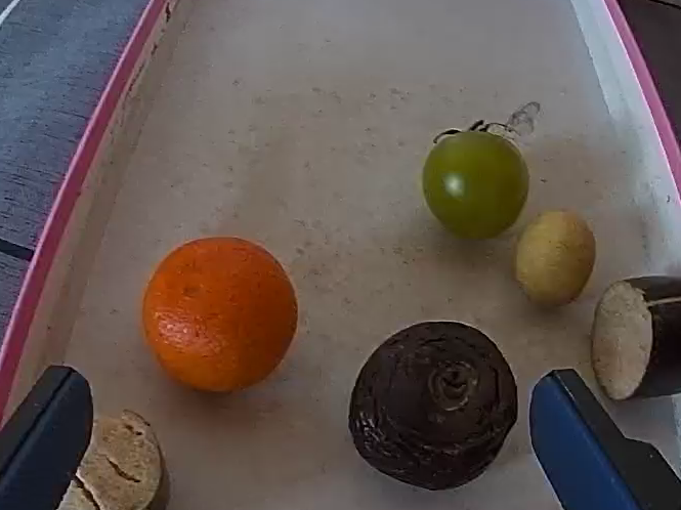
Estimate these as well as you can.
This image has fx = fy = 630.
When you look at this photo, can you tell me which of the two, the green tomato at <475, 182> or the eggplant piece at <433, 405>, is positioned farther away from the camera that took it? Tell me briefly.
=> The green tomato is farther.
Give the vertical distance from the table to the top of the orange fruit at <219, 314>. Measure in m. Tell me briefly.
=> Its top is 0.034 m up.
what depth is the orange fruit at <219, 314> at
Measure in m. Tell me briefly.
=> Roughly 0.142 m from the viewpoint.
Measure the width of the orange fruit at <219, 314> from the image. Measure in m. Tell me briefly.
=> 0.038 m or so.
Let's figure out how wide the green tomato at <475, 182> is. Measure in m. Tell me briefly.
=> Approximately 0.032 m.
